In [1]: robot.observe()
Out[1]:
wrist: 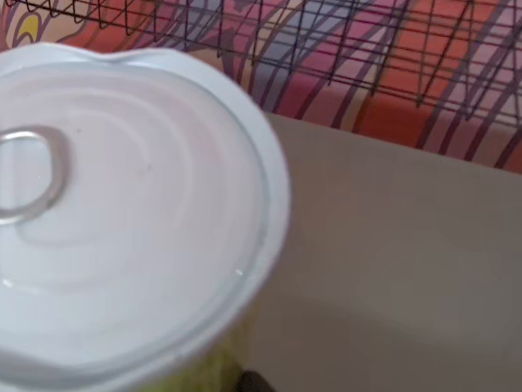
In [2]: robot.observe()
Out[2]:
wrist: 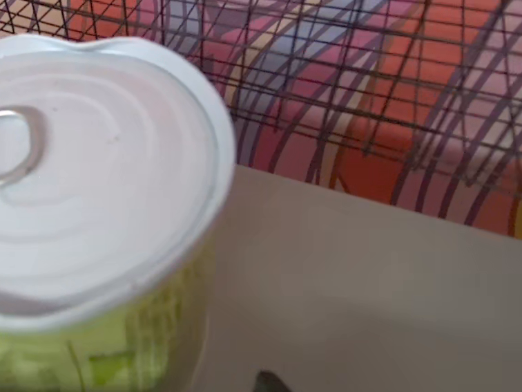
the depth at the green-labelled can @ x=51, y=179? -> 7.8cm
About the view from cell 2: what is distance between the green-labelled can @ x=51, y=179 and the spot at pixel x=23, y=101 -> 2.4cm
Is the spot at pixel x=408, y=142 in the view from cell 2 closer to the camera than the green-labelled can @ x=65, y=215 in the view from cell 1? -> No
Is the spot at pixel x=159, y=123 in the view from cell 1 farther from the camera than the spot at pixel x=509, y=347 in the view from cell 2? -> No
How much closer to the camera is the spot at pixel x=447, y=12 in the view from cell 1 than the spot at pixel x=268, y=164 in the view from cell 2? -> 8.2cm
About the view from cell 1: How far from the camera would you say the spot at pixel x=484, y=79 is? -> 37.3cm
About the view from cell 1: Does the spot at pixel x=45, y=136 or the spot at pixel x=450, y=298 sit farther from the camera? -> The spot at pixel x=450, y=298
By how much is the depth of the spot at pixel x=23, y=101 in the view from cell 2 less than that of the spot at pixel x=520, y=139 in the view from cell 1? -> 30.5cm
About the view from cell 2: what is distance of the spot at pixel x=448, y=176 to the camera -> 39.9cm
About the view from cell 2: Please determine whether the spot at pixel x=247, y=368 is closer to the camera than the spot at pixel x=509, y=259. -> Yes
